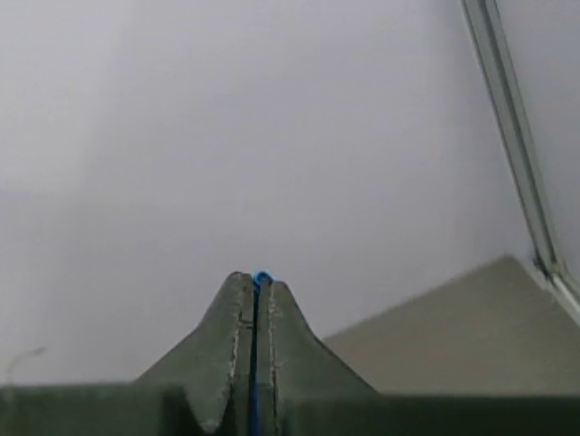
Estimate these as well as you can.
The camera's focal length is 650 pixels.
The picture puts the spot at pixel x=232, y=392 at a depth of 81 millimeters.
The segment joining the spot at pixel x=174, y=92 and the spot at pixel x=368, y=83 has a length of 244 millimeters.
As the crow flies, the spot at pixel x=176, y=254 to the spot at pixel x=555, y=249 is 551 millimeters.
The distance from the spot at pixel x=380, y=372 to the spot at pixel x=232, y=392 is 873 millimeters.
The camera is separated from the spot at pixel x=174, y=92 by 790 millimeters.
The distance between the lens and the spot at pixel x=380, y=372 is 921 millimeters.
The spot at pixel x=368, y=83 lies at roughly 827 millimeters from the camera.
